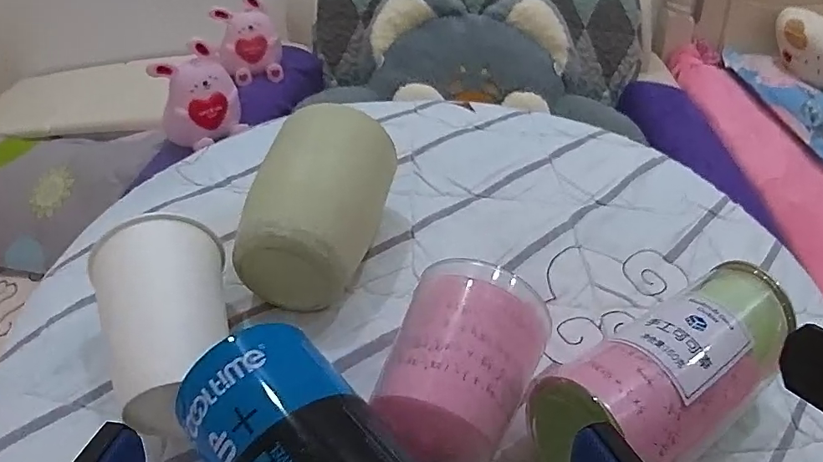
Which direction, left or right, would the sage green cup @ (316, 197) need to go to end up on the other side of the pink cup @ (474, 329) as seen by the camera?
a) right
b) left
a
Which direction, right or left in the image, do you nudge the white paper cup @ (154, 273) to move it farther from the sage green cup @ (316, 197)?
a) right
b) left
b
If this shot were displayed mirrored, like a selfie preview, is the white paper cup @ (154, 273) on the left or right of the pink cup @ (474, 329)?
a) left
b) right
b
